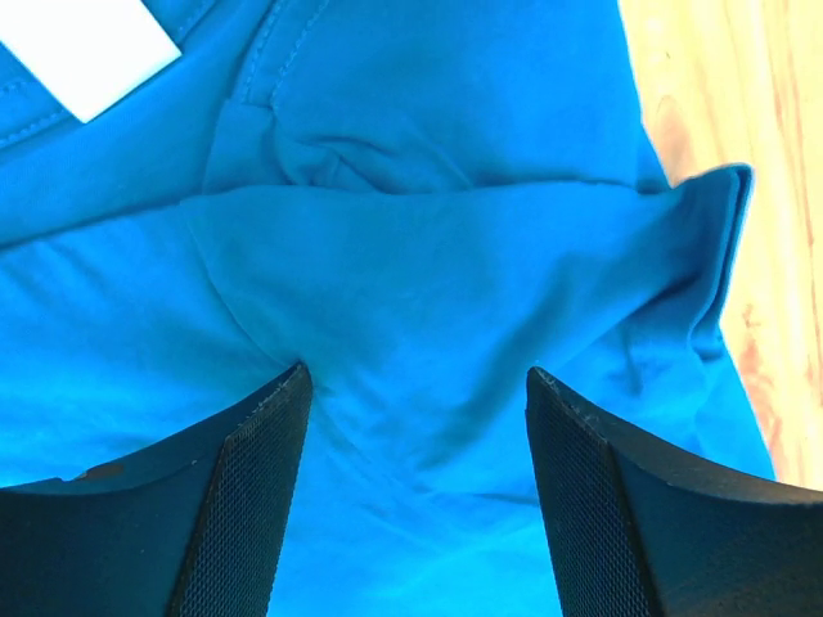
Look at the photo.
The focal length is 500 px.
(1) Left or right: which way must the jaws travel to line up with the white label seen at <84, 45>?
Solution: With respect to the fingers, the white label seen at <84, 45> is located on the left.
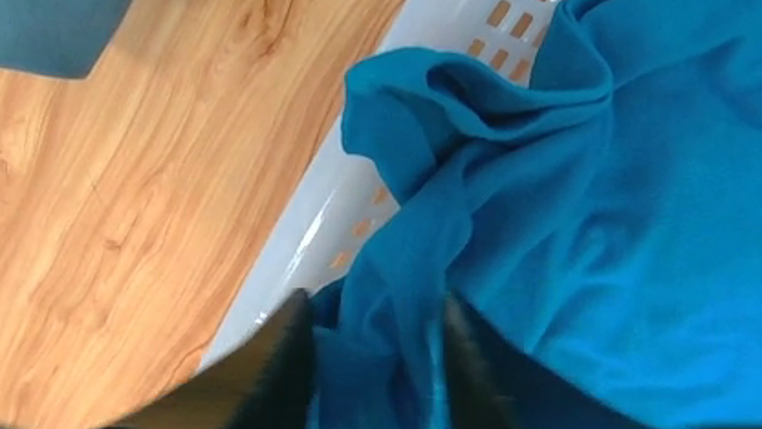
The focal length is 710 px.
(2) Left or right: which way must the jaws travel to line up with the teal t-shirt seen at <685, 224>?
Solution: With respect to the fingers, the teal t-shirt seen at <685, 224> is located on the right.
